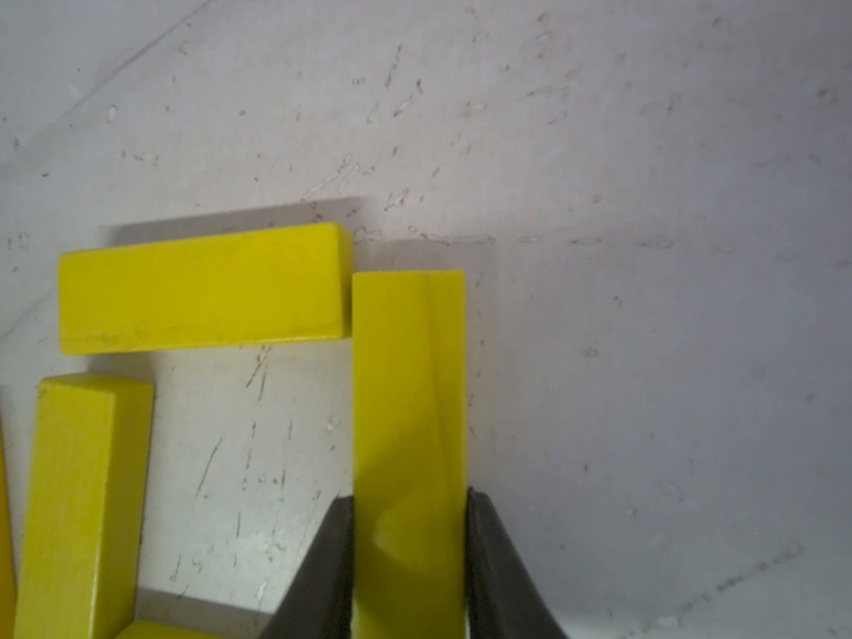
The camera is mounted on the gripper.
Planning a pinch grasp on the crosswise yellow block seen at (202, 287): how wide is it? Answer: 3 cm
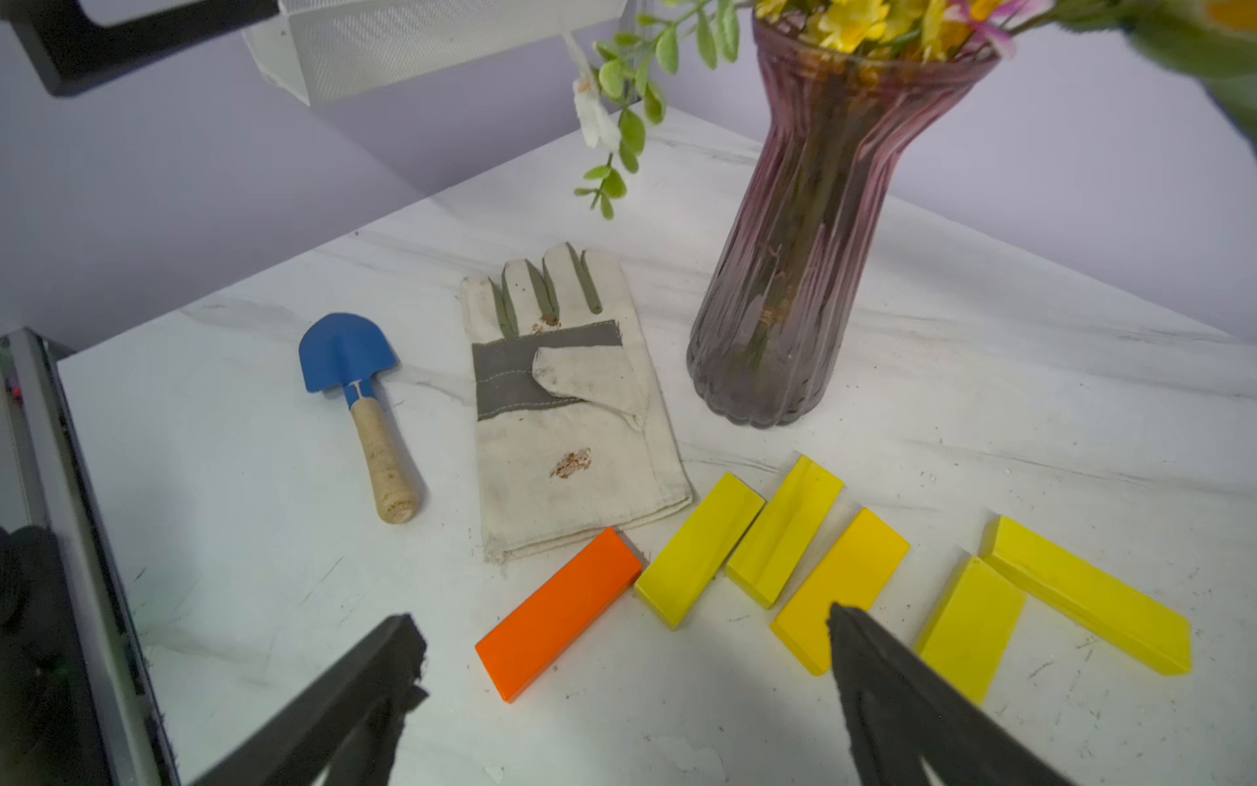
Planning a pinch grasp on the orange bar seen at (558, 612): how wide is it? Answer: 3 cm
